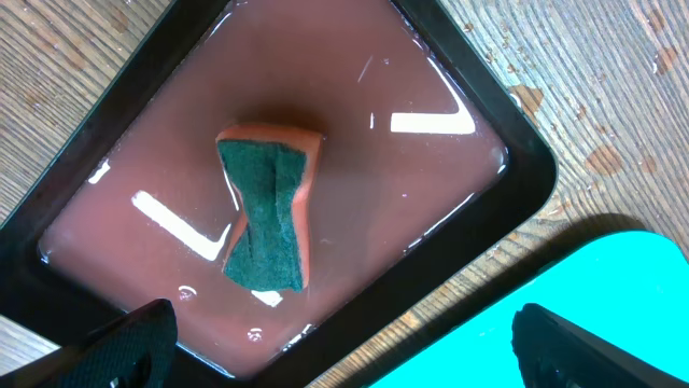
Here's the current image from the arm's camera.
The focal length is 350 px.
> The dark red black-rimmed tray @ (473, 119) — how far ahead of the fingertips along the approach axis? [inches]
5.0 in.
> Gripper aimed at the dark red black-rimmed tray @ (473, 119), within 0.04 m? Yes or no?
No.
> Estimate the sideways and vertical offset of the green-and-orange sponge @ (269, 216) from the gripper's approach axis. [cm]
Left: 4.0 cm, down: 2.0 cm.
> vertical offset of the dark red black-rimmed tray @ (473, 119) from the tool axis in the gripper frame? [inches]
Up: 0.9 in.
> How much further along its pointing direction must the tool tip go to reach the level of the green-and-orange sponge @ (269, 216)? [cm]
9.3 cm.
